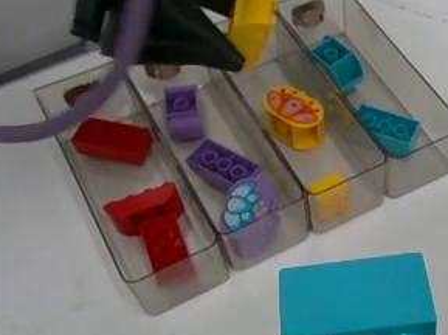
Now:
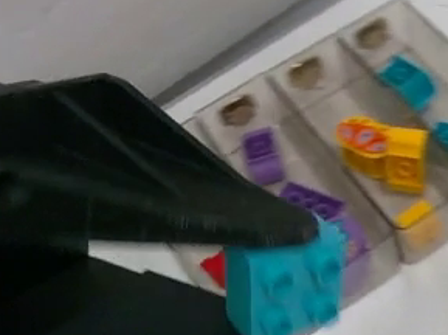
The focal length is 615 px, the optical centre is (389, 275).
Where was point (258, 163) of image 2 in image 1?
[178, 118]
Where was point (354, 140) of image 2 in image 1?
[281, 108]
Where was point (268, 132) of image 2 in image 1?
[193, 90]
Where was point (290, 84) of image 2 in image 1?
hidden
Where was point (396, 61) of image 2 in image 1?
[329, 41]
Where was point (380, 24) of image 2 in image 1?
[318, 4]
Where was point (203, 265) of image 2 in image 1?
[107, 211]
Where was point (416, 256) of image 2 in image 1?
[324, 226]
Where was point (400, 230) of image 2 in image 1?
[310, 195]
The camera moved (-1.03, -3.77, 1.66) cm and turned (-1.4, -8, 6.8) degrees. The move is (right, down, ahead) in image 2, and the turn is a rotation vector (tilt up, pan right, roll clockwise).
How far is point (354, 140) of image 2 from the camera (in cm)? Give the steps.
In image 1: (281, 108)
Lens distortion: small
With the camera's turn undone = (281, 108) rotated by (1.4, 8, -6.8) degrees = (348, 104)
Disparity in y = 104 − 140 = -36 px
Pixels from centre = 104 − 275 = -171 px
Depth = (focal length × move down − pixels from centre × move ahead) ÷ disparity = (615 × (-3.77) − (-171) × 1.66) ÷ (-36) = (-2318.55 − (-283.86)) ÷ (-36) = -2034.69 ÷ (-36) = 56.5 cm
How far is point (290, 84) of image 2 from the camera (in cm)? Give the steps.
In image 1: hidden, so can't triangulate
Estimated depth ≈ 60.9 cm
